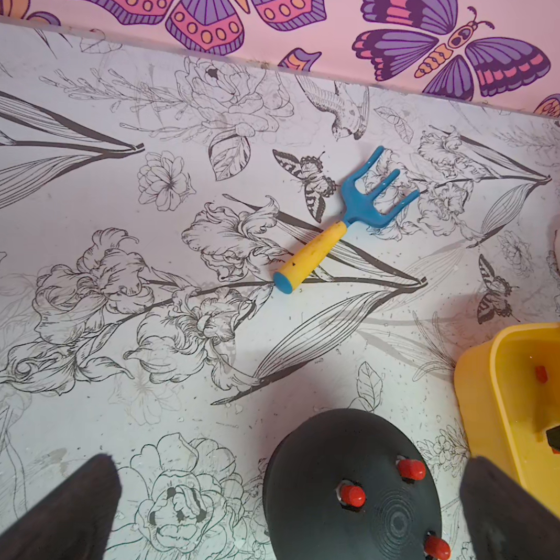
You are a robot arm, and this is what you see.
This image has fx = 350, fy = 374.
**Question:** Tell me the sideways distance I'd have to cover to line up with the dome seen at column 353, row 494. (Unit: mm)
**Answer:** right 34 mm

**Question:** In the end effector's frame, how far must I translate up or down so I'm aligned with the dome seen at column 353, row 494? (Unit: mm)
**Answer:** down 101 mm

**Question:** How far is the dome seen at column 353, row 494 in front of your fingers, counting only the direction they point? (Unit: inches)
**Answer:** 2.4 in

